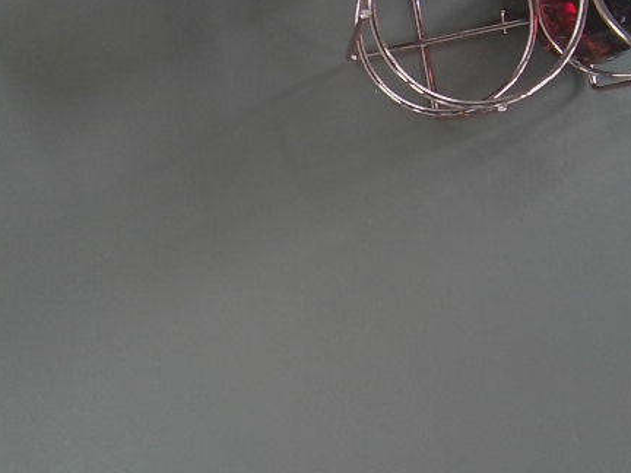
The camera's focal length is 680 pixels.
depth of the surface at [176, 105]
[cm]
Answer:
Roughly 38.2 cm.
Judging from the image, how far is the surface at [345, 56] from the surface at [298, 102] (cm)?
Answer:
3.7 cm or so.
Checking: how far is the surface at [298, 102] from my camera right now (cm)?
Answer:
I'd estimate 38.4 cm.
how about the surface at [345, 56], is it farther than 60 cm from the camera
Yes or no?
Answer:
No.
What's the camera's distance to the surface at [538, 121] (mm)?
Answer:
About 390 mm from the camera.
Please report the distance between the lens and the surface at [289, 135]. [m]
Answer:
Around 0.386 m.
